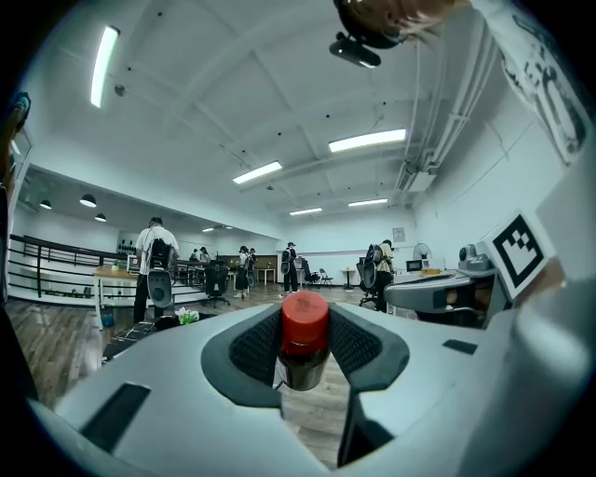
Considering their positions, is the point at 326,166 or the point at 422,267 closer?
the point at 422,267

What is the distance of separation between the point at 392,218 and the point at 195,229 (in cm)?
857.0

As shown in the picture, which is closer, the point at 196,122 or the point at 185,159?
the point at 196,122

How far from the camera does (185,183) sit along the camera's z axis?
9.305ft

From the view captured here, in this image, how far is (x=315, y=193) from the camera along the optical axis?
4.891 metres

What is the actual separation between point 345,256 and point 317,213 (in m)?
2.241

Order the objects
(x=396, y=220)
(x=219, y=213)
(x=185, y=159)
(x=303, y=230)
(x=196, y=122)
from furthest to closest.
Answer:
(x=303, y=230)
(x=396, y=220)
(x=219, y=213)
(x=185, y=159)
(x=196, y=122)

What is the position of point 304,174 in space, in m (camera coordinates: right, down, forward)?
(0.099, -1.654, 3.567)

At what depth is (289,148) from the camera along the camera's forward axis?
9.946 ft

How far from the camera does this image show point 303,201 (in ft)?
17.681

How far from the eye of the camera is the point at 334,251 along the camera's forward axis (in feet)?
19.422

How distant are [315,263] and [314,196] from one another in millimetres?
2920

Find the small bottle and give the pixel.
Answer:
(304,338)

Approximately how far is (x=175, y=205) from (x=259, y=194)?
2.894m

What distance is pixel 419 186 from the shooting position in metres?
3.013

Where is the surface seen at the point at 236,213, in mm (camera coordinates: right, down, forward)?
(-2172, -759, 4404)

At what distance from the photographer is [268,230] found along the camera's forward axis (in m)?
5.937

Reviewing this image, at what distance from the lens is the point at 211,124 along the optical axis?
2180mm
